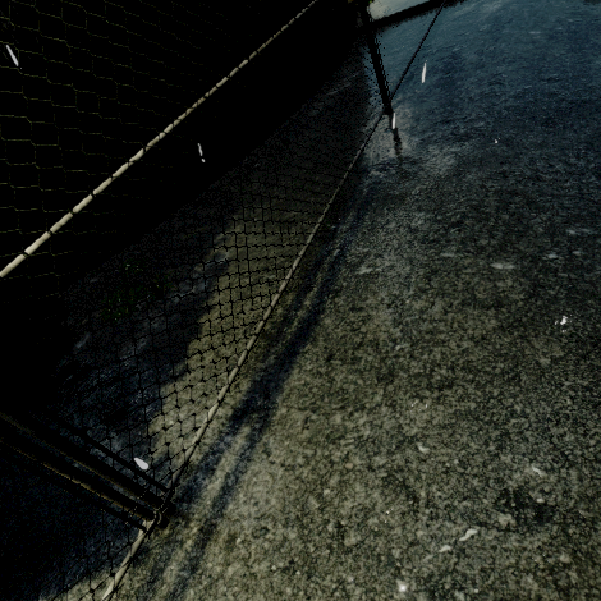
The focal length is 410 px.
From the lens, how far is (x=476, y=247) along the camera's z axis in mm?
2969

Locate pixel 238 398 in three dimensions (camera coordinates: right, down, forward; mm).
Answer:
(-420, 676, 2785)

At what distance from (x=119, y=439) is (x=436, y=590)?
233cm

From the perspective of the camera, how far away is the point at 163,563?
213cm

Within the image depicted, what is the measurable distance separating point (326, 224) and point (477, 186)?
1.36 metres

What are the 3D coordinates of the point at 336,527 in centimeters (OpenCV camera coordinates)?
(18, 110, 190)

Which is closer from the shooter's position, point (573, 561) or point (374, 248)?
point (573, 561)

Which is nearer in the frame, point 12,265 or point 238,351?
point 12,265

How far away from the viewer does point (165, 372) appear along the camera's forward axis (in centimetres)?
332

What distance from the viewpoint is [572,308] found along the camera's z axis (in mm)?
2420

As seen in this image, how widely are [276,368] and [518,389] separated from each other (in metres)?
1.51

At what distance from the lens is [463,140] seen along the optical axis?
161 inches

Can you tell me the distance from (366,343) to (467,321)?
0.65 metres

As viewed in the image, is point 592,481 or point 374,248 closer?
point 592,481

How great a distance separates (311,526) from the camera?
1958 mm

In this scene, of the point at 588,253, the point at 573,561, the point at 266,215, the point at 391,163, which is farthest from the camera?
the point at 266,215

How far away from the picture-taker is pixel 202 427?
8.42 ft

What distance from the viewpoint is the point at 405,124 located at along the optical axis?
16.0 feet

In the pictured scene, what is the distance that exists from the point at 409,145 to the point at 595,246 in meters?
2.28

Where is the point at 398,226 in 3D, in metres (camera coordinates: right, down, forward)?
(0.83, -0.61, 3.48)

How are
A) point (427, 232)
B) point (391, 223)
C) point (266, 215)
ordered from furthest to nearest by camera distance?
point (266, 215) > point (391, 223) > point (427, 232)

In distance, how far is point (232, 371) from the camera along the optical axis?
3009 millimetres

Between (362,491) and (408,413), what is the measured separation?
0.48 meters
